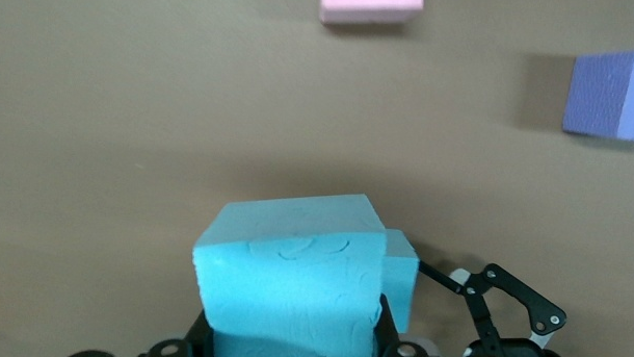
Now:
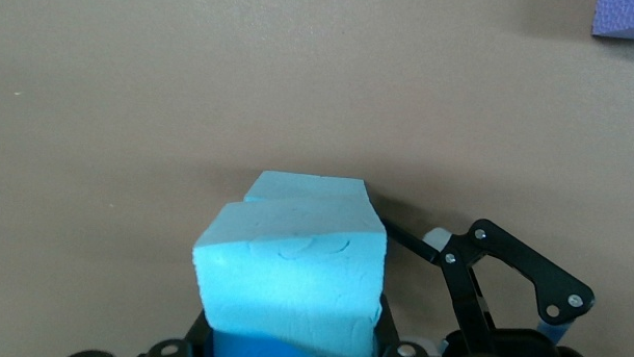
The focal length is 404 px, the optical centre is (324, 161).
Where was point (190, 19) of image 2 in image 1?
[277, 113]
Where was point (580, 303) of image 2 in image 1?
[557, 321]
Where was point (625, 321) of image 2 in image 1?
[586, 330]
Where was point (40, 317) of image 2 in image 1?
[142, 339]
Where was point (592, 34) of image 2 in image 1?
[562, 129]
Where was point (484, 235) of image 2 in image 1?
[494, 275]
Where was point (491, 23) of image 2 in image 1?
[493, 120]
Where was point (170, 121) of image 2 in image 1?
[258, 187]
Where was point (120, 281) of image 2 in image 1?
hidden
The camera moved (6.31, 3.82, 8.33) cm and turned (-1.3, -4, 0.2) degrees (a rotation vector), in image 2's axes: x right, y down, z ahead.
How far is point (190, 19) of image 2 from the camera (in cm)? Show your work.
Match in image 1: (277, 113)
Lens distortion: small
With the camera's turn undone = (277, 113) rotated by (1.3, 4, -0.2) degrees = (305, 104)
Disparity in x = 305 - 190 = 115 px
Pixels from centre = 305 - 324 = -19 px
Depth = (focal length * move right - pixels from centre * move ahead) / disparity = (404 * 6.31 - (-19) * 8.33) / 115 = (2549.24 - (-158.27)) / 115 = 2707.51 / 115 = 23.5 cm
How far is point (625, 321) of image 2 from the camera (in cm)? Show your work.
Match in image 1: (586, 330)
Lens distortion: small
With the camera's turn undone = (586, 330) rotated by (1.3, 4, -0.2) degrees = (626, 326)
Disparity in y = 326 - 321 = 5 px, too small to triangulate
Depth ~ 26.2 cm
